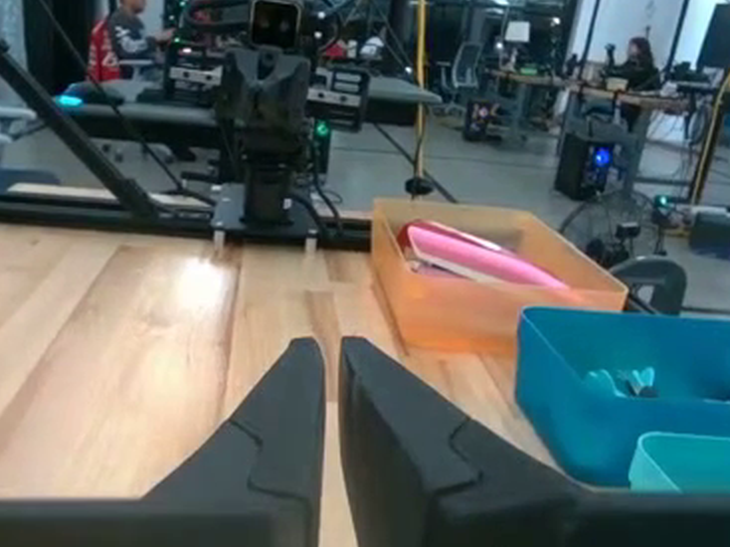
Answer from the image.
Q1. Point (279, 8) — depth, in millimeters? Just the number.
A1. 562

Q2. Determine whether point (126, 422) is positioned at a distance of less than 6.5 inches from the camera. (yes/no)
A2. no

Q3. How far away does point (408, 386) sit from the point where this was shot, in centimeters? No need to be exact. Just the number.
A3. 9

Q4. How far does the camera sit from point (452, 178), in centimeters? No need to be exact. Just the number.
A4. 460

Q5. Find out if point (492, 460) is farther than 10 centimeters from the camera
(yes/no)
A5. no

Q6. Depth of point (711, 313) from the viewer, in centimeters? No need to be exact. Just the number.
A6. 333

